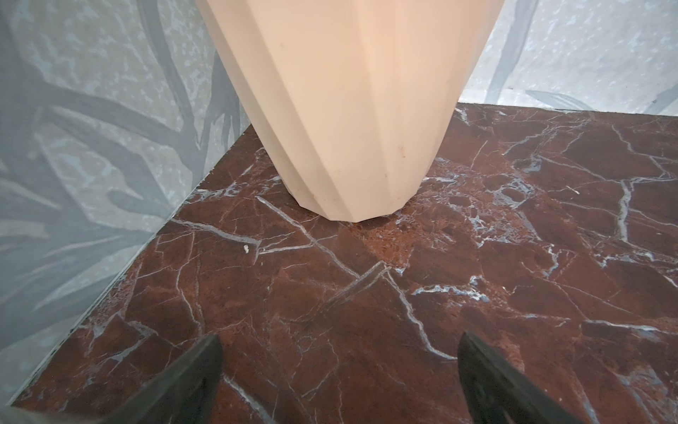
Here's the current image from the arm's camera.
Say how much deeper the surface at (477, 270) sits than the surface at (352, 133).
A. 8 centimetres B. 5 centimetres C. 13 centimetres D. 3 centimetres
B
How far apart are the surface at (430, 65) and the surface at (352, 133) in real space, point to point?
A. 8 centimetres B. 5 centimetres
B
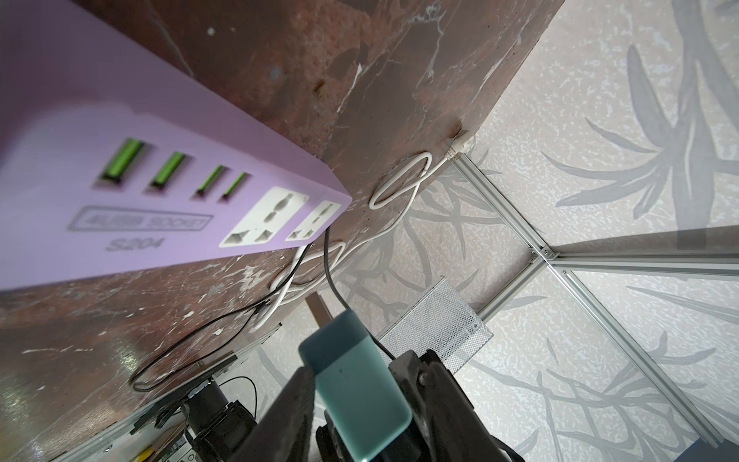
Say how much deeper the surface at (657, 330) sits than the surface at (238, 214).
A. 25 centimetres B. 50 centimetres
B
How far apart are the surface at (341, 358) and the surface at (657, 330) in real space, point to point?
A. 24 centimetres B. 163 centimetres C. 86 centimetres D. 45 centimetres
C
